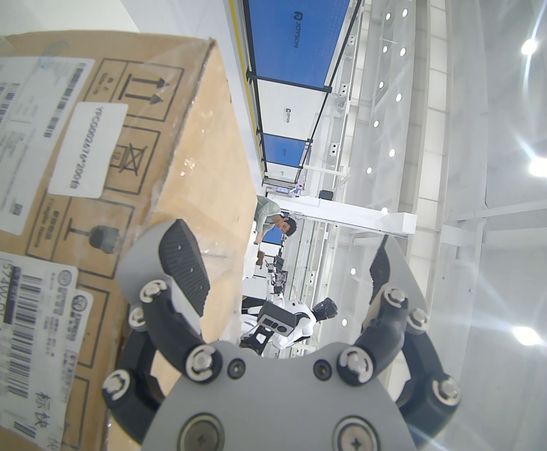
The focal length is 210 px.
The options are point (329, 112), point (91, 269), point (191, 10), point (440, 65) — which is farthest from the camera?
point (329, 112)

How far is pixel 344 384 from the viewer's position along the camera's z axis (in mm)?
56

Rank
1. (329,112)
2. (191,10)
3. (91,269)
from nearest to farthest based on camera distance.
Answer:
(91,269) < (191,10) < (329,112)

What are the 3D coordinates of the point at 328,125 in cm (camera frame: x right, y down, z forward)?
(156.6, -315.9, 643.7)

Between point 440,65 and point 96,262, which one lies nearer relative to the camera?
point 96,262

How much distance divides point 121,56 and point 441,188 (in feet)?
19.858

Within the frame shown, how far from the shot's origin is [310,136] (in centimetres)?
377.8

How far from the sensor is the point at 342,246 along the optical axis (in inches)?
263.05

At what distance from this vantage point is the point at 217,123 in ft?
0.441

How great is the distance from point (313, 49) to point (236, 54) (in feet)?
2.765

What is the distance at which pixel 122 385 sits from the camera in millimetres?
63

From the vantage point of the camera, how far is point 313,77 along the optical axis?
2502 mm

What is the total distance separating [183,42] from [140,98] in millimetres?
40

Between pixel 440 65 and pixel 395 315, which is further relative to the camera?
pixel 440 65

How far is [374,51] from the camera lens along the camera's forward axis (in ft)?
20.504

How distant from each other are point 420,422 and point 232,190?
19.0cm

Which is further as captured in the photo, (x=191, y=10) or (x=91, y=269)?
(x=191, y=10)

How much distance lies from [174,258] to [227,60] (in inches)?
103.67

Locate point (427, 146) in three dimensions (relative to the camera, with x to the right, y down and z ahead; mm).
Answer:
(3492, -1861, 4671)

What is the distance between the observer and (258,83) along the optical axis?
2.796 meters

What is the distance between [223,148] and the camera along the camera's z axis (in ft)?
0.509

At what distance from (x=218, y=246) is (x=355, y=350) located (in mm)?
149

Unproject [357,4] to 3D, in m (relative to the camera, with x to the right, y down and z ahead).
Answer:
(0.679, -1.954, 1.641)
